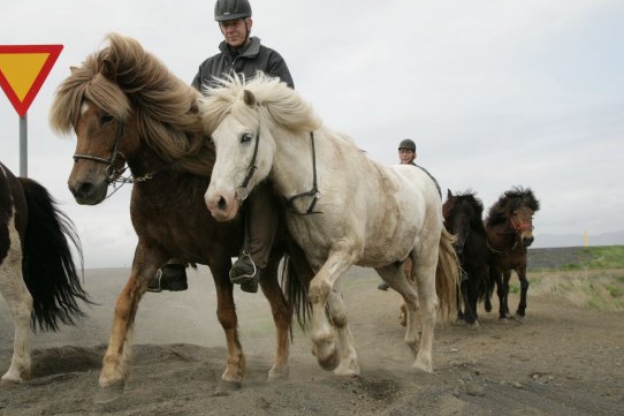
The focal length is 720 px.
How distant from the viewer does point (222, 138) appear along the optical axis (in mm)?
5020

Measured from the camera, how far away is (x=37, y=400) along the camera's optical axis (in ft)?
17.4

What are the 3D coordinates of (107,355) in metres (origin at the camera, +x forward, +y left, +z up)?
(5.22, 1.48, -1.07)

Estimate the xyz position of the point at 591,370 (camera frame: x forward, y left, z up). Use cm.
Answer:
(773, -299, -174)

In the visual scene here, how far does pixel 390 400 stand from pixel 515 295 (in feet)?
39.2

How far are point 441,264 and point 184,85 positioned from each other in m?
3.91

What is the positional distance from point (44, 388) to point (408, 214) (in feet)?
11.1

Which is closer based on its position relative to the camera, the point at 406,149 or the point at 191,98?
the point at 191,98

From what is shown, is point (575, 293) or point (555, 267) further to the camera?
point (555, 267)

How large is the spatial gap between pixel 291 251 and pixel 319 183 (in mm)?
987

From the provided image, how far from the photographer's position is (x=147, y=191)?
5.39m

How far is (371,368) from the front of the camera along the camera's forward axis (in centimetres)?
662

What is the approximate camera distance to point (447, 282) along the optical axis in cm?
833

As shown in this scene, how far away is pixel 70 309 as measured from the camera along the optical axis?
759cm

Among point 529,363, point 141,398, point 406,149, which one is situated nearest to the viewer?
point 141,398

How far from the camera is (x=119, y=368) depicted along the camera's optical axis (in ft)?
17.1

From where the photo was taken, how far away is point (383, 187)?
6.17 m

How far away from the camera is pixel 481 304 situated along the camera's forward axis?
15.4 m

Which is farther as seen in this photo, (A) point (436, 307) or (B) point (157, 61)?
(A) point (436, 307)

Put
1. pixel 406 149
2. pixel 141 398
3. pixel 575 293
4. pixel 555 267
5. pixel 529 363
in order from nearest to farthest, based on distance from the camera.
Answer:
1. pixel 141 398
2. pixel 529 363
3. pixel 406 149
4. pixel 575 293
5. pixel 555 267

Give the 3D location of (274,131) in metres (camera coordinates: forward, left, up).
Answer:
(5.41, 0.28, 0.57)

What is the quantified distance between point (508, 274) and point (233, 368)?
8909 millimetres

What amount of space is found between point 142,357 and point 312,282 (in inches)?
116
